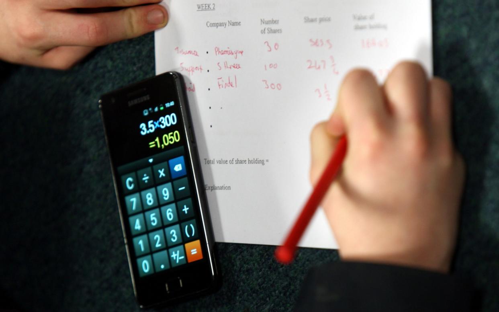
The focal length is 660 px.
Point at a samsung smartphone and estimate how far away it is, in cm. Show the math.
Pixel: (160, 190)
Edges: (142, 82), (176, 300)
Size in the image = √((176 − 142)² + (300 − 82)²) = 221 px
True size ≈ 12.7 cm
Distance from the camera = focal length × true size / size in the image = 660 × 12.7 / 221 = 37.9 cm
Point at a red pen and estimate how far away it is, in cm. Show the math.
Pixel: (311, 204)
Edges: (280, 262), (346, 138)
Size in the image = √((346 − 280)² + (262 − 138)²) = 140 px
True size ≈ 6.4 cm
Distance from the camera = focal length × true size / size in the image = 660 × 6.4 / 140 = 30.2 cm
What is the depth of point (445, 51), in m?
0.34
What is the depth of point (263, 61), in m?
0.36
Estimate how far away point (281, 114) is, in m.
0.36
